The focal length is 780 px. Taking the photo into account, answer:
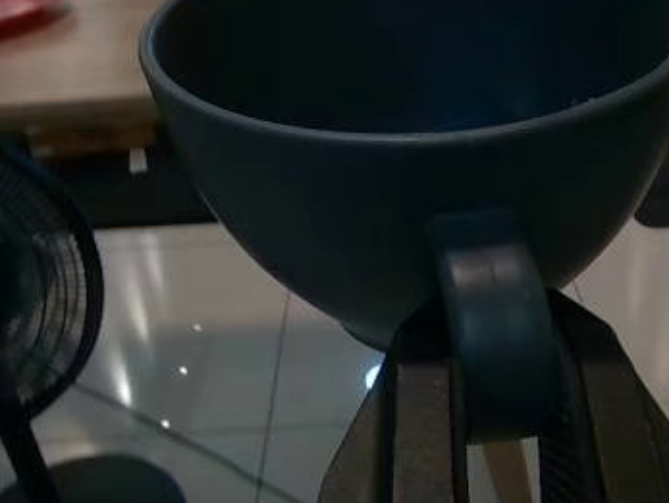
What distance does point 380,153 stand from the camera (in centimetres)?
8.8

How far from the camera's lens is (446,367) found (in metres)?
0.086

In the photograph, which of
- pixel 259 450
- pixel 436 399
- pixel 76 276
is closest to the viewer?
pixel 436 399

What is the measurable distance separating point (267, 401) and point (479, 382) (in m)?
1.214

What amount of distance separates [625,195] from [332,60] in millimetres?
78

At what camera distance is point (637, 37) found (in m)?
0.131

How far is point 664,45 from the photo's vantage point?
121 millimetres

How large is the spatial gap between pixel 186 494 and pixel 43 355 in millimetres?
382

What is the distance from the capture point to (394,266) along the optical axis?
0.342 feet

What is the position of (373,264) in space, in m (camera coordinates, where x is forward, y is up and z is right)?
(0.106, -0.002, 0.005)

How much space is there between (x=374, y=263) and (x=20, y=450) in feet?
3.075

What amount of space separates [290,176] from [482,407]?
3.6 centimetres

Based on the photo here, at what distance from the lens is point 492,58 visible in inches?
6.45

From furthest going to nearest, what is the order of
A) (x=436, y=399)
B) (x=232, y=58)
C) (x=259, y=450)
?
(x=259, y=450), (x=232, y=58), (x=436, y=399)

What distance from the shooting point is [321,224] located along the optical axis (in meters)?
0.102

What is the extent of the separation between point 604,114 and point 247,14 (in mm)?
83

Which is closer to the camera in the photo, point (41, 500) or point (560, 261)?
point (560, 261)

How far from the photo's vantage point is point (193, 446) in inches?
47.59

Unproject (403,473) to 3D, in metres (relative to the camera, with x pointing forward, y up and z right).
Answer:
(0.072, -0.020, 0.006)

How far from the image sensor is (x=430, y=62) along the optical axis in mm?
169

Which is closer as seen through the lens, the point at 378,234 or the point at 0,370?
the point at 378,234

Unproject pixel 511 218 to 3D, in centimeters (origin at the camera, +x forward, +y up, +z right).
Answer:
(9.4, 0.4, 2.2)

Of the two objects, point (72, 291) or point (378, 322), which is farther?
point (72, 291)
